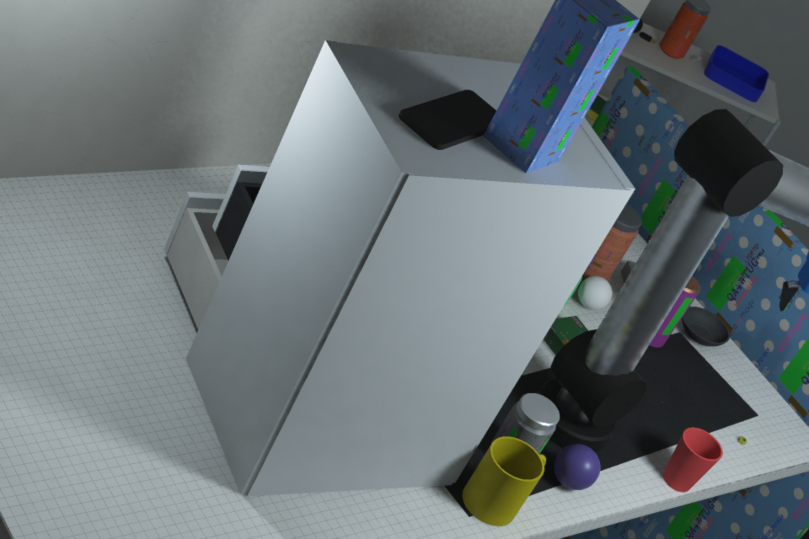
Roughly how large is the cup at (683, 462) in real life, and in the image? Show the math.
Actual size ≈ 9.8 cm
Opposite edges: (665, 481), (711, 435)
Apparent size = √((711 − 665)² + (481 − 435)²) = 65 px
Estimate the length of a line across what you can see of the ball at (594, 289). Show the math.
Actual size ≈ 5.5 cm
Opposite edges: (594, 276), (594, 309)
Apparent size = 309 − 276 = 33 px
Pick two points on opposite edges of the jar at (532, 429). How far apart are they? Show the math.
Actual size ≈ 6.6 cm
Opposite edges: (508, 414), (548, 439)
Apparent size = √((548 − 508)² + (439 − 414)²) = 47 px
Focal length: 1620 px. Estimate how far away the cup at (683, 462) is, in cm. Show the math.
Distance = focal length × actual size / apparent size = 1620 × 9.8 / 65 = 244.2 cm
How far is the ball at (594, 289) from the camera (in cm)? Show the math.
Distance = focal length × actual size / apparent size = 1620 × 5.5 / 33 = 270.0 cm
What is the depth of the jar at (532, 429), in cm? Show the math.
Distance = focal length × actual size / apparent size = 1620 × 6.6 / 47 = 227.5 cm
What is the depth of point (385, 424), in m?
2.097
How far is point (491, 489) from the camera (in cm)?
219.8
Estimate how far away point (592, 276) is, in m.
2.714
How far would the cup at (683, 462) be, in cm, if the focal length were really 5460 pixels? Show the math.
Distance = focal length × actual size / apparent size = 5460 × 9.8 / 65 = 823.2 cm
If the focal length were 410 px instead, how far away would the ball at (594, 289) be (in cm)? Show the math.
Distance = focal length × actual size / apparent size = 410 × 5.5 / 33 = 68.3 cm
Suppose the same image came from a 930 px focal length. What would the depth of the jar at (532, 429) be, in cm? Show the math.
Distance = focal length × actual size / apparent size = 930 × 6.6 / 47 = 130.6 cm
